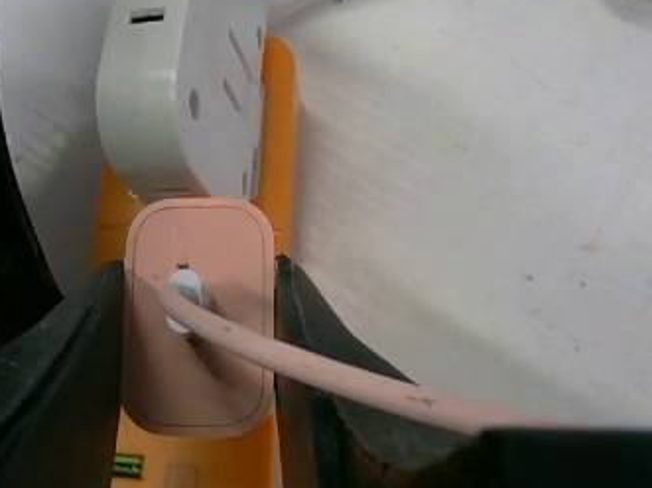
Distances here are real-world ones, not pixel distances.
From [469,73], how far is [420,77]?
0.014m

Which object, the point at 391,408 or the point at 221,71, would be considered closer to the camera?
the point at 391,408

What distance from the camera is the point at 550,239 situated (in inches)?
8.20

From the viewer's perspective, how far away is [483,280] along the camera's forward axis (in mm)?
206

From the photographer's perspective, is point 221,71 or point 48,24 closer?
point 221,71

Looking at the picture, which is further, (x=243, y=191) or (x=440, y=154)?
(x=440, y=154)

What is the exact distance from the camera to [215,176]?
0.150m

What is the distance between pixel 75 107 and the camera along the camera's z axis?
21.6 cm

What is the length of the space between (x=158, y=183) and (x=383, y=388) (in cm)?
7.2

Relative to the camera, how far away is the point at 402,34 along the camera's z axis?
0.728 ft

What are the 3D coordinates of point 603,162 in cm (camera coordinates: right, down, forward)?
(7.2, -2.2, 21.3)

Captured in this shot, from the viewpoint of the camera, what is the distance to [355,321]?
7.98 inches

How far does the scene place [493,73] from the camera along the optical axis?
0.219 m

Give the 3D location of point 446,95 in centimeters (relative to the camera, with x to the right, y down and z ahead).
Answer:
(3.3, -4.1, 21.7)

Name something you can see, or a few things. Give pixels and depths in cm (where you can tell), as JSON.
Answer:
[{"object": "white adapter", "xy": [182, 48], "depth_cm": 13.7}, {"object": "pink plug", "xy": [201, 374]}]

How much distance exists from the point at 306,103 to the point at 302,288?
10.1cm

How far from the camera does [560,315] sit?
204 mm

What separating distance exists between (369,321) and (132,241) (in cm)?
8.7
